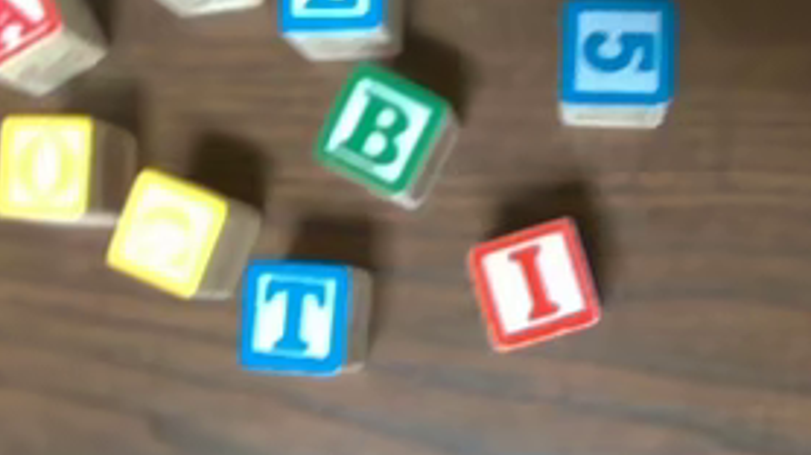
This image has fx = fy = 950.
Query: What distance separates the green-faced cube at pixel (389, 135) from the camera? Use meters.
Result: 0.266
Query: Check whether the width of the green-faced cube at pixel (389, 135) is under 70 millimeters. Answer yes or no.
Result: Yes
